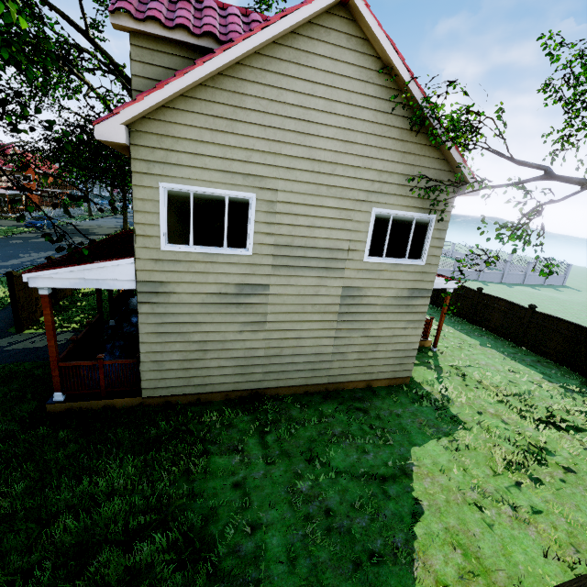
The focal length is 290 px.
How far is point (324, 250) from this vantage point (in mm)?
7500

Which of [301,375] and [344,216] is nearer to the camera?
[344,216]

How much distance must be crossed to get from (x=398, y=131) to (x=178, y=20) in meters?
5.12

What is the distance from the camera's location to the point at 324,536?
16.2ft

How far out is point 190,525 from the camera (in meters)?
4.84

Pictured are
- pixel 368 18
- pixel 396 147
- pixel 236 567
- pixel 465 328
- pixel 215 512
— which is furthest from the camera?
pixel 465 328

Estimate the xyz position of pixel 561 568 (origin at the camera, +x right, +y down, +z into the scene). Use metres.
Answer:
(4.42, 4.53, 4.84)

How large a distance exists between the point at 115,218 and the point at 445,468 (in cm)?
6254

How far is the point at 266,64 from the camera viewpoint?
593cm

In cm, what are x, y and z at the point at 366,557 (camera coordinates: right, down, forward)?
(117, 422, 470)

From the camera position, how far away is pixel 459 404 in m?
8.94

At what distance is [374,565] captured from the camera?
4.59 metres

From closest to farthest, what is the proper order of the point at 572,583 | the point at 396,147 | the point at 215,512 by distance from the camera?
the point at 572,583 < the point at 215,512 < the point at 396,147

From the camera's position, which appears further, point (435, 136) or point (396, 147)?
point (396, 147)

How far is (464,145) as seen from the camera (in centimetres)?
738

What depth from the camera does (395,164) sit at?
7.33 meters

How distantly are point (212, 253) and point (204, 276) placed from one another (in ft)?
1.87

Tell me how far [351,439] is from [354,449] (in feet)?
0.84

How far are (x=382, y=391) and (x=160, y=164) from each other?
8522 millimetres

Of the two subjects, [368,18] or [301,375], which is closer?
[368,18]

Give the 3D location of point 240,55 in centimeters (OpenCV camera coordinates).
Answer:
(-100, -452, 557)

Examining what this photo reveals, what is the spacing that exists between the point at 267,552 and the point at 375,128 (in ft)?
28.2

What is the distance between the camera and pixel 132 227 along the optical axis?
43.4 meters
